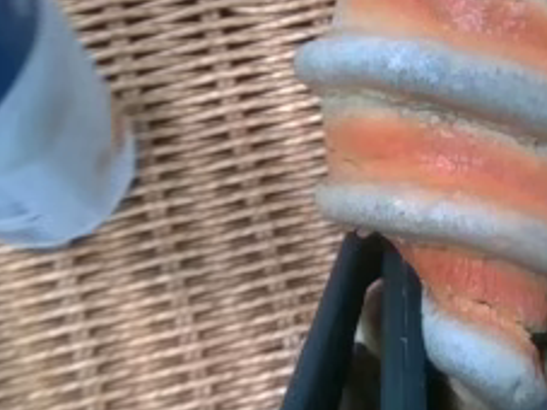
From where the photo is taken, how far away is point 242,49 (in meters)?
0.242

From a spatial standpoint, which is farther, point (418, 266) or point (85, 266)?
point (85, 266)

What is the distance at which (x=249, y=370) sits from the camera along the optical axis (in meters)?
0.229

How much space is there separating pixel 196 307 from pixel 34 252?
0.048 metres

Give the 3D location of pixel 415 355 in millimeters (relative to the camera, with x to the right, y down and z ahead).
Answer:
(17, 18, 89)

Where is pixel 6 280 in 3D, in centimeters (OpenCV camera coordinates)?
(-7.4, 2.2, 23.8)

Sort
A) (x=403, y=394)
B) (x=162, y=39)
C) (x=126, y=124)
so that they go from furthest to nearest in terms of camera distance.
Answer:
(x=162, y=39) → (x=126, y=124) → (x=403, y=394)

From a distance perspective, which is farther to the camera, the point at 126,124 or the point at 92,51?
the point at 92,51

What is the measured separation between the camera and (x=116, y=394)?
0.754 ft

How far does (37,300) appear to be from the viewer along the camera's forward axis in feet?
0.774

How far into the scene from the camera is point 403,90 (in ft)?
0.294

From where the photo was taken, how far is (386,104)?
0.093 meters

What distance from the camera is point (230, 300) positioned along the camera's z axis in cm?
23.2

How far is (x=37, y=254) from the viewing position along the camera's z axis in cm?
23.8

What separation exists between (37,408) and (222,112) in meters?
0.099

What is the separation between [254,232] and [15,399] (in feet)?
0.265

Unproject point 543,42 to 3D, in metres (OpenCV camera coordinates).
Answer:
(0.031, -0.019, 0.087)

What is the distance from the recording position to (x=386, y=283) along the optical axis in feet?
0.321

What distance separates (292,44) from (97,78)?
0.072 metres

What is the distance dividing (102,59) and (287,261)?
8.1 cm

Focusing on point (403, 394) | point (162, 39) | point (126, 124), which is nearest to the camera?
point (403, 394)

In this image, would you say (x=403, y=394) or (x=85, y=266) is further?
(x=85, y=266)
